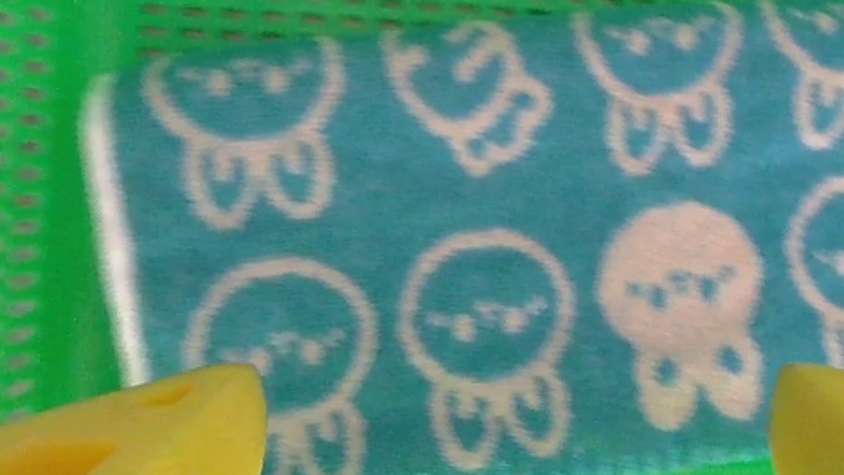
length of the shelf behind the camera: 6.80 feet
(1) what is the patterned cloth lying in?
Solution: it's lying in a green basket with small holes.
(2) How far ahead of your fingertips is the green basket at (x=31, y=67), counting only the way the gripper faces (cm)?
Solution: 9.9 centimeters
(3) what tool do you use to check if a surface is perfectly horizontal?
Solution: a spirit level
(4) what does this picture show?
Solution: it shows a teal cloth with a pale bunny pattern lying in a green plastic basket, with yellow gripper fingers at the bottom edge.
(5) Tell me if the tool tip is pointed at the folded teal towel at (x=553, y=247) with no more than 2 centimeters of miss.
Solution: no
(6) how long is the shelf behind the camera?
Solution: the shelf behind the camera is 6.80 feet long.
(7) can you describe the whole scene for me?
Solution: a teal cloth covered in pale bunny faces sits in a bright green plastic container with small holes in it. the bunnies appear upside down, and most are outlines while one is filled in. two yellow gripper fingers poke in from the bottom corners.
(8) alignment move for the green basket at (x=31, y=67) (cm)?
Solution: left 12.4 centimeters, up 1.1 centimeters
